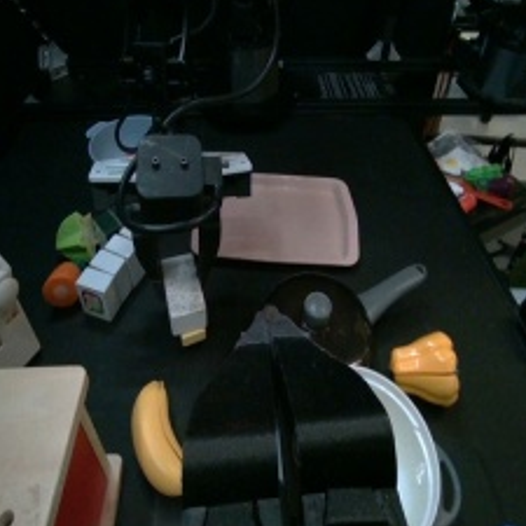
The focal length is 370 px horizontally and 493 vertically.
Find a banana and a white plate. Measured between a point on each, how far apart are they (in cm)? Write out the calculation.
Banana: pixel (153, 431), depth ≈ 30.2 cm
White plate: pixel (417, 452), depth ≈ 27.5 cm
Offset in the image plane ≈ 20.7 cm
Depth offset = 30.2 − 27.5 = 2.7 cm
Straight-line distance = √(offset in the image plane² + depth offset²) = √(20.7² + 2.7²) = 20.9 cm
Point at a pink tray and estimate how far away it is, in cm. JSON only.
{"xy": [286, 218], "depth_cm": 50.2}
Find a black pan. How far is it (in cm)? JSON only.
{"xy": [328, 323], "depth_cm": 35.3}
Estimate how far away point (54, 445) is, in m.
0.21
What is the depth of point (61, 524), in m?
0.22
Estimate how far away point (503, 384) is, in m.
0.37
